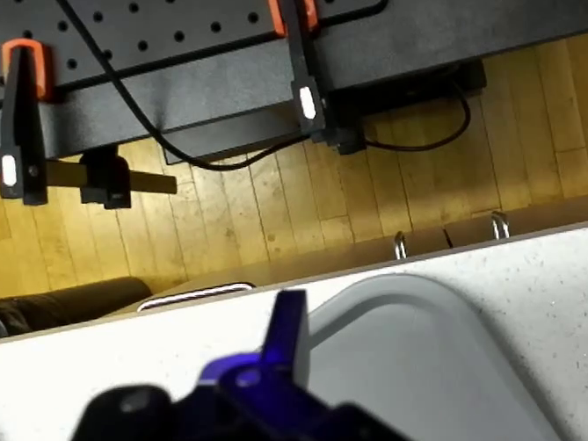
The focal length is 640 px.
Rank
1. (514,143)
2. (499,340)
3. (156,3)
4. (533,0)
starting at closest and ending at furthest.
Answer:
(499,340)
(533,0)
(156,3)
(514,143)

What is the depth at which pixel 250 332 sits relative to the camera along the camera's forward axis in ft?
1.330

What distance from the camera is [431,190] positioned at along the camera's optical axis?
1229 mm

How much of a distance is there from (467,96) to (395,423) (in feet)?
3.011

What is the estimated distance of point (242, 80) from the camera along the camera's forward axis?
0.445m

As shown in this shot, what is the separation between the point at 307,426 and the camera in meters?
0.096

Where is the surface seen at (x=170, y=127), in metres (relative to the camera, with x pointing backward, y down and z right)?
(-0.458, -0.064, -0.085)

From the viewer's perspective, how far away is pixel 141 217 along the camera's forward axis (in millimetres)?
1350

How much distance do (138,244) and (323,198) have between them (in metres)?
0.396

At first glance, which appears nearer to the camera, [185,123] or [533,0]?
[533,0]

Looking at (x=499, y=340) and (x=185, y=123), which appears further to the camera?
(x=185, y=123)

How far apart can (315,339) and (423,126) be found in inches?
35.74

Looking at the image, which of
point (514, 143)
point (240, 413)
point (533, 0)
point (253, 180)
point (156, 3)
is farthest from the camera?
point (253, 180)

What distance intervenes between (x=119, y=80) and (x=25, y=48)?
0.210ft

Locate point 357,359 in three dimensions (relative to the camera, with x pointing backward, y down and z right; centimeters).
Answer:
(-39.0, 8.6, 3.9)

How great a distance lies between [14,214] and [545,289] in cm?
126.7

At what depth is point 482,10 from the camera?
410 millimetres

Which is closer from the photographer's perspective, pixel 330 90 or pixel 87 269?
pixel 330 90

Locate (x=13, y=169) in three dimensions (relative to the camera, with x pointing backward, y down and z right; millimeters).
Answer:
(-430, -32, -177)

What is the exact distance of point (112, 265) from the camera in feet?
4.491

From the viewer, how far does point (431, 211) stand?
123.1 cm

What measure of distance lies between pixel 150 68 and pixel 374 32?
15.4 cm

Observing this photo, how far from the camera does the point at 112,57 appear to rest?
0.456 meters
